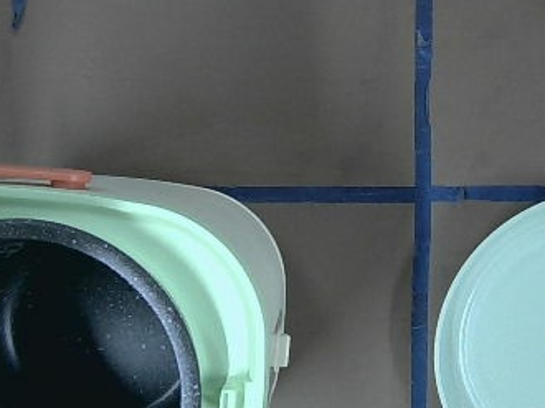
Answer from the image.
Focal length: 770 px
What distance separates the cooker at 228,347 from the camera? Give it in m.
Answer:
Its depth is about 0.313 m.
What distance separates the point at 347,246 from the camera? Give it in m.
Answer:
Its depth is about 0.483 m.
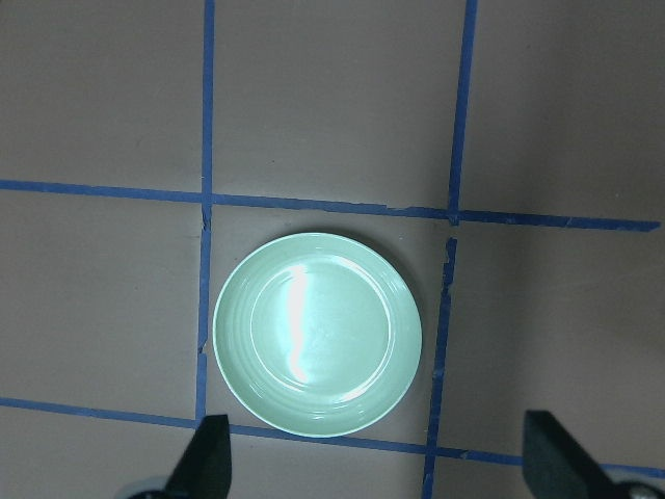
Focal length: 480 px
What distance separates the green plate at 316,334 from the camera? Give it in m.
Answer:
Its depth is about 0.488 m.
What distance separates the point at 216,177 from the camera? Give it in m.
Answer:
Its depth is about 0.481 m.
